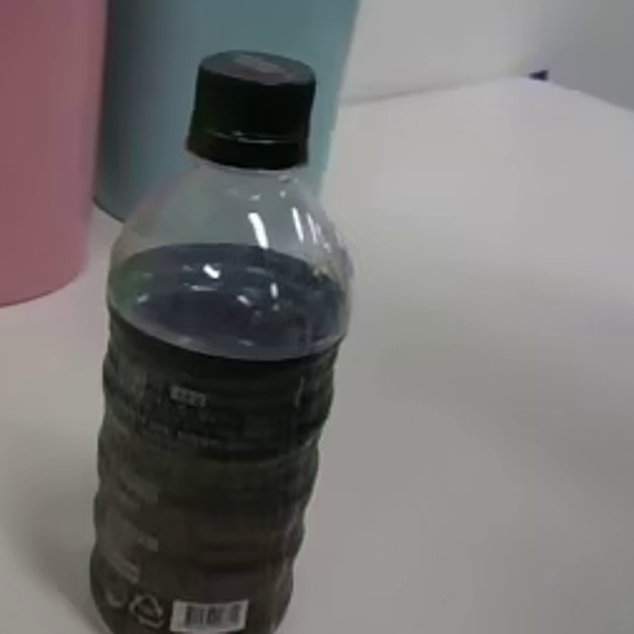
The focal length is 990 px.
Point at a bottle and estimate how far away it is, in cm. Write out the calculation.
Location: (221, 374)
Endpoints: (107, 353), (335, 366)
Span in pixels = √((335 − 107)² + (366 − 353)²) = 228 px
True span ≈ 6.3 cm
Depth = focal length × true span / span in pixels = 990 × 6.3 / 228 = 27.4 cm
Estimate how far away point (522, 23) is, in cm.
94.9
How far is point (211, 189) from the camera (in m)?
0.253
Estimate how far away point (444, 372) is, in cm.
49.7
